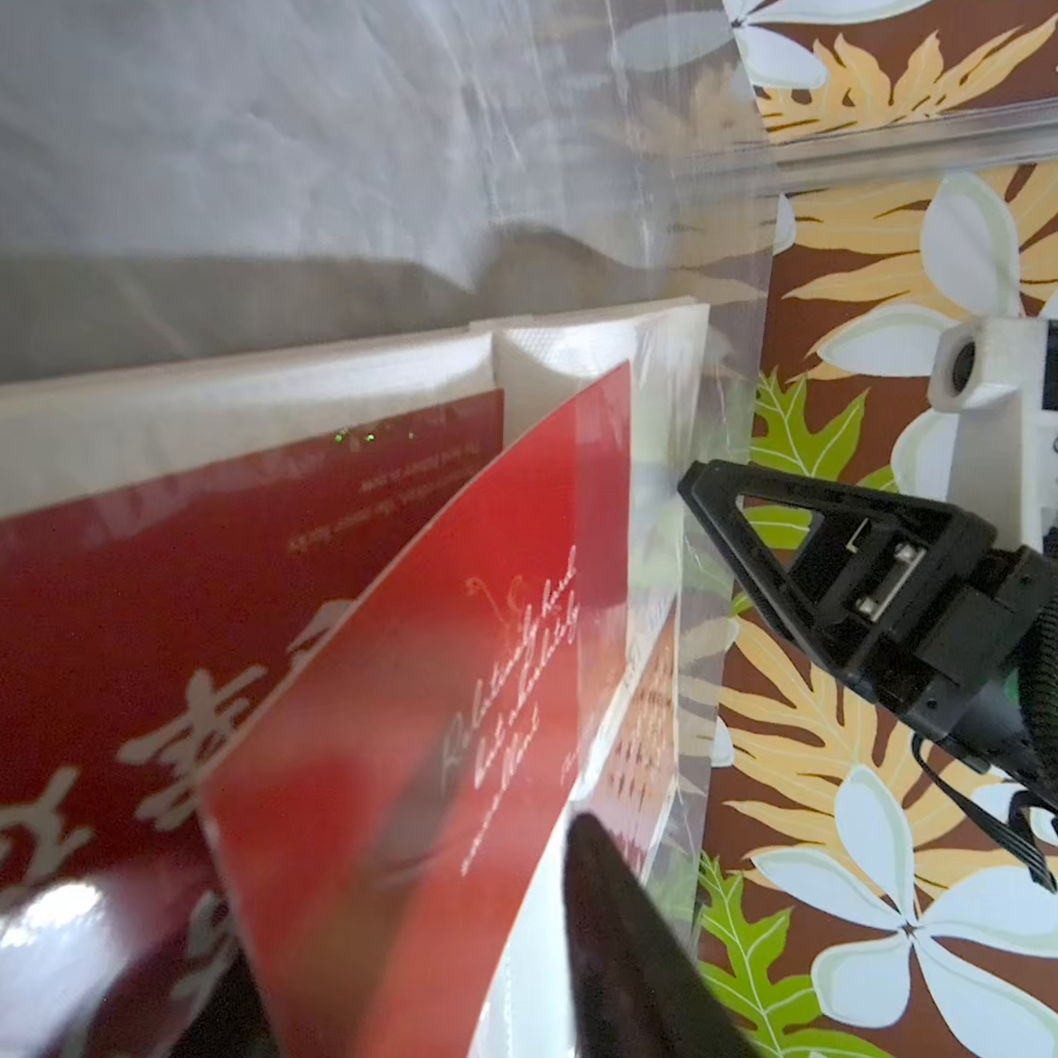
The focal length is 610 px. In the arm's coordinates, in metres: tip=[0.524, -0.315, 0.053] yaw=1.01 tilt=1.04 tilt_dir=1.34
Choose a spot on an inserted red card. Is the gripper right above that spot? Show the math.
Inserted red card: at (474, 713)
Where the gripper would land: (440, 847)
Offset right in the picture ~ 0.012 m
Offset up in the picture ~ 0.016 m
Picture right, in the arm's axes = (cos(yaw), sin(yaw)) = (cos(1.01), sin(1.01)) = (0.532, 0.847)
Picture up, in the arm's axes = (-sin(yaw), cos(yaw)) = (-0.847, 0.532)
Move = offset right * picture right + offset up * picture up = 0.012 * (0.532, 0.847) + 0.016 * (-0.847, 0.532) = (-0.007, 0.019) m
New position = tip + move = (0.524, -0.315) + (-0.007, 0.019) = (0.517, -0.296) m
Distance to move = sqrt((-0.007)**2 + 0.019**2) = 0.02025 m
Lined up (within 0.02 m)? 0.02025 >= 0.02, so no
